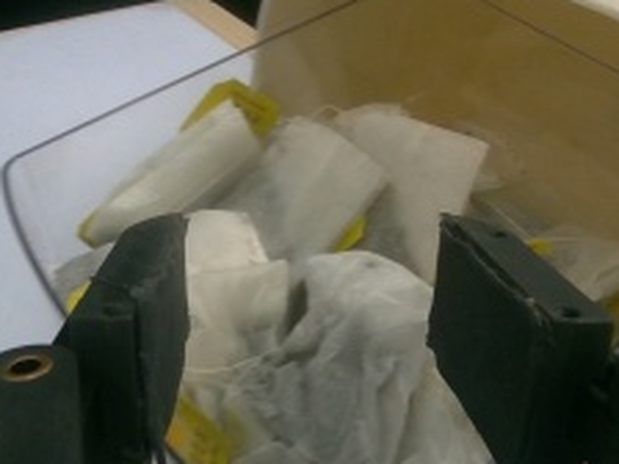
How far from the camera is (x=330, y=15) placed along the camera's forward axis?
182 mm

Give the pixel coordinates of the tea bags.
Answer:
(321,343)

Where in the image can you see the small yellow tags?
[205, 432]

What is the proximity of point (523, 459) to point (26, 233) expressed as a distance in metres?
0.280

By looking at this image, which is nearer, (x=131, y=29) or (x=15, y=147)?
(x=15, y=147)

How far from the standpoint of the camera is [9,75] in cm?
40.4

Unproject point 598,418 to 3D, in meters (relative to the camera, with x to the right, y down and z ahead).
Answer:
(0.034, 0.022, 0.075)

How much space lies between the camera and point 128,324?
0.230ft

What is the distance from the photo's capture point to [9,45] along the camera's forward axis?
0.430 metres

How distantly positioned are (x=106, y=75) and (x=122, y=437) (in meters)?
0.407

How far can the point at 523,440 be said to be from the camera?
0.078m

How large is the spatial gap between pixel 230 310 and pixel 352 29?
10.6cm

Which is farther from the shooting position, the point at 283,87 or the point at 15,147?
the point at 15,147

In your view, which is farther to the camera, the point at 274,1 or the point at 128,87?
the point at 128,87

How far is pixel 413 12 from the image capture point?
0.207 metres

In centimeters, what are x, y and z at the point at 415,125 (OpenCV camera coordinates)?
(3.0, -3.1, 17.6)

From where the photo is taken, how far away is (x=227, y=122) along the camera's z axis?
158 mm

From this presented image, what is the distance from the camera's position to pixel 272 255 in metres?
0.164
